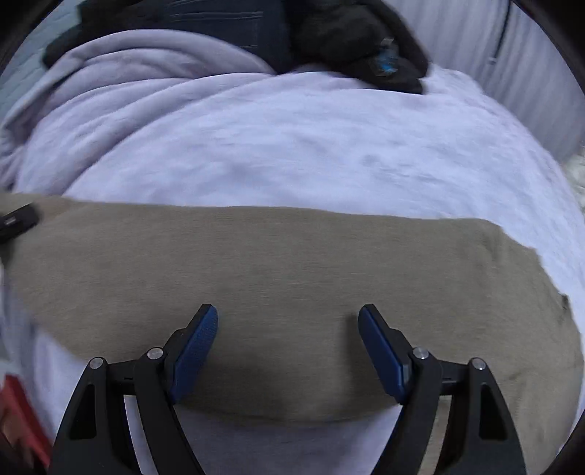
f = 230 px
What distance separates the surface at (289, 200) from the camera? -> It's about 0.159 meters away.
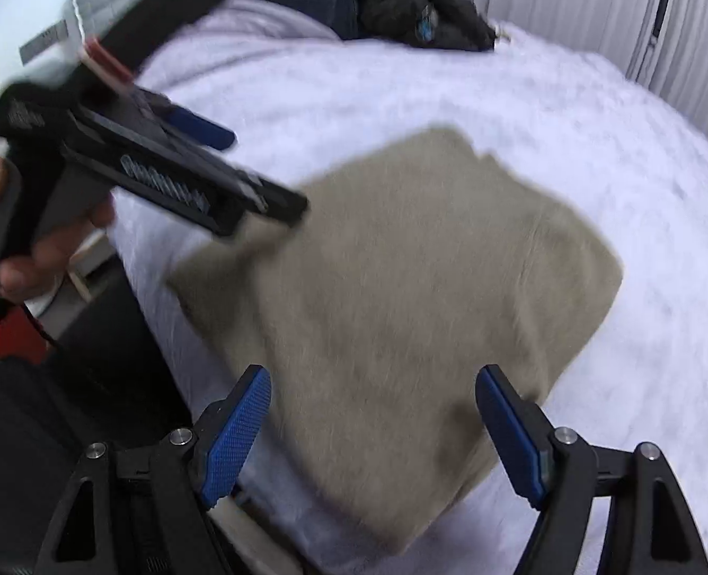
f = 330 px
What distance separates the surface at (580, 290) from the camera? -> It's about 0.161 meters away.
